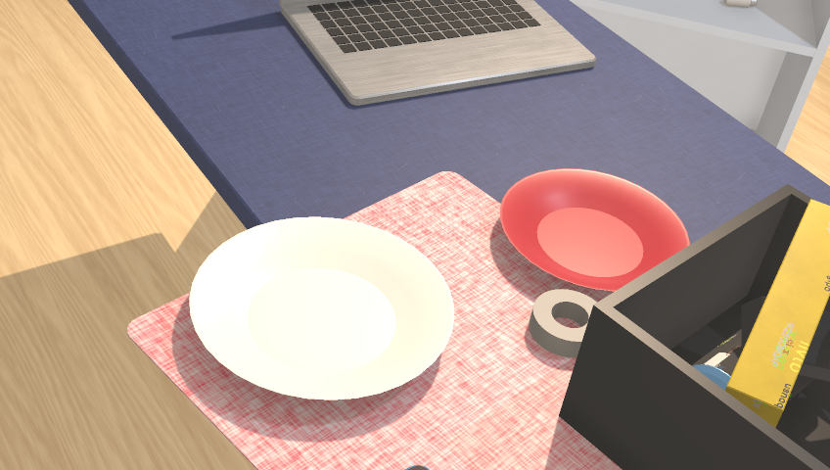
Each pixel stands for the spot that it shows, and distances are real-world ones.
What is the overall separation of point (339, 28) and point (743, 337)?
2.073 ft

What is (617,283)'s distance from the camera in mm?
956

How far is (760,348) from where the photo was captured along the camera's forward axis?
0.751m

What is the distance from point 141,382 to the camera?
73.45 inches

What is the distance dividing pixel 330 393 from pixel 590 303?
0.251 metres

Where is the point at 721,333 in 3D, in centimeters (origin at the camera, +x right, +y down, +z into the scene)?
(26.7, 8.6, 93.7)

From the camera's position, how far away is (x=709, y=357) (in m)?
0.827

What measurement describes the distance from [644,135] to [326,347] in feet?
1.611

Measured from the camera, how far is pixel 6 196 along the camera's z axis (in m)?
2.201

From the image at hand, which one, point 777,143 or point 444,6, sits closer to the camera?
point 444,6

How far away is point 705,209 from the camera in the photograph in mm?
1085

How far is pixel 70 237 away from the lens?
6.986ft

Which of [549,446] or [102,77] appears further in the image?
[102,77]

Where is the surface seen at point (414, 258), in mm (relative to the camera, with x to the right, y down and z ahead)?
(0, 21, 934)

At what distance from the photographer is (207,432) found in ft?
5.905

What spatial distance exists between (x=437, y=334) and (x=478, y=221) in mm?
183

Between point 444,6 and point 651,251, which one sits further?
point 444,6
